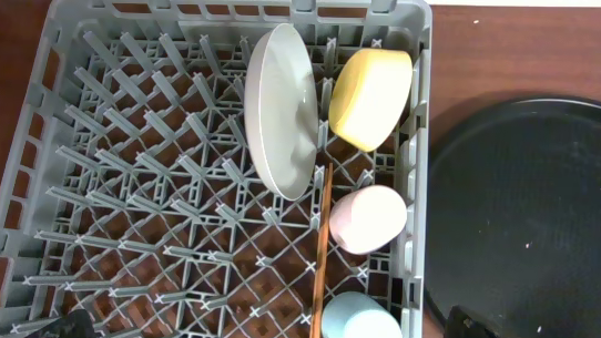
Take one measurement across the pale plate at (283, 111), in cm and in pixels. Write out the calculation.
True size ~ 17.6 cm
Edges: (272, 30), (289, 200)
Size in pixels = sqrt((289 - 272)**2 + (200 - 30)**2) = 171 px
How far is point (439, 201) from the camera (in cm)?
46.3
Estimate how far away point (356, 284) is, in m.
0.449
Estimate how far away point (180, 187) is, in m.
0.489
